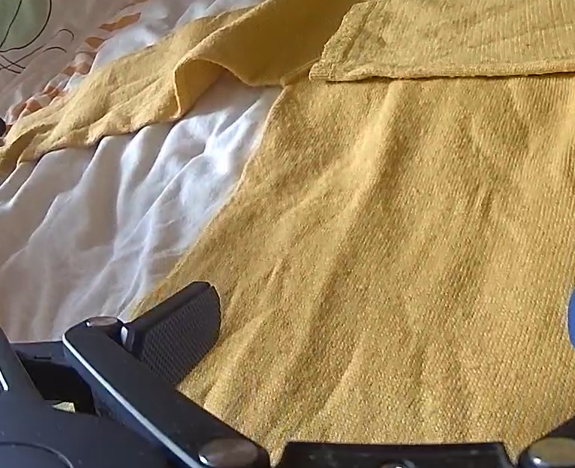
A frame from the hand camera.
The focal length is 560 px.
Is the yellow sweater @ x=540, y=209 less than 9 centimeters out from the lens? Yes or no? no
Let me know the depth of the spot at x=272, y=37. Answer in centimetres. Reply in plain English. The depth of the spot at x=272, y=37 is 31.7 centimeters.
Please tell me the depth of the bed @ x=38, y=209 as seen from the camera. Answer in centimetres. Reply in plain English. The depth of the bed @ x=38, y=209 is 34.5 centimeters.
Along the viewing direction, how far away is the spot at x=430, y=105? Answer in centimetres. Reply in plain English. The spot at x=430, y=105 sits 22.8 centimeters from the camera.
